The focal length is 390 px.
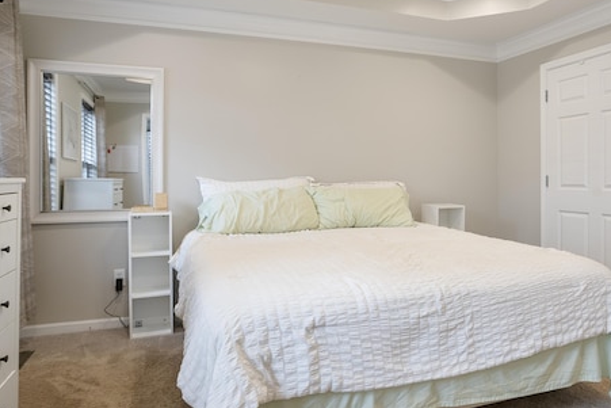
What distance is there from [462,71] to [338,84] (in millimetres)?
1266

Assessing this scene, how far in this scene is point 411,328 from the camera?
1.33m

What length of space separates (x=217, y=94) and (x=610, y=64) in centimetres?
283

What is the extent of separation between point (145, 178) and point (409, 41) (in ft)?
8.01

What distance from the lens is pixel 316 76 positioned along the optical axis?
3146mm

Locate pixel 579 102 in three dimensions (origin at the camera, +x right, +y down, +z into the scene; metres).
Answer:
(2.09, -0.78, 2.86)

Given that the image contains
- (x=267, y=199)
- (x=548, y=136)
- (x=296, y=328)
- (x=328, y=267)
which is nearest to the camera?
(x=296, y=328)

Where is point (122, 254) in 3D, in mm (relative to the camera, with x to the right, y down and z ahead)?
(-1289, 347, 2869)

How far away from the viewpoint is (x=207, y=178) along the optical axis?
9.64ft

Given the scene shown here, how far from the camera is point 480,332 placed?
1.42m

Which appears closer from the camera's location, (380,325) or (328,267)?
(380,325)

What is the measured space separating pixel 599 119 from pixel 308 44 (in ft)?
7.38

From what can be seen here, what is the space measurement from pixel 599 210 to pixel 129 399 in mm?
3200

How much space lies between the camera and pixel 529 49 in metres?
3.27

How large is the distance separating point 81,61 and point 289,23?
4.92 ft

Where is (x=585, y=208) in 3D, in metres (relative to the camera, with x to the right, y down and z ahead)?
(2.12, 0.03, 2.87)

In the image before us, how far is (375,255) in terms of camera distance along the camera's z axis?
5.99 ft

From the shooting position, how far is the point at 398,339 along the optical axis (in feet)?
4.34

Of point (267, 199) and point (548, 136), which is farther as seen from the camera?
point (548, 136)

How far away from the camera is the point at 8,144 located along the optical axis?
2.35 m

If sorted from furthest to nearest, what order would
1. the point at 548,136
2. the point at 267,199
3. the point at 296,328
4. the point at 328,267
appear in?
the point at 548,136 → the point at 267,199 → the point at 328,267 → the point at 296,328

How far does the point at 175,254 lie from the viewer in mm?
2570

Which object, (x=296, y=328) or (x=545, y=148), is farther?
(x=545, y=148)
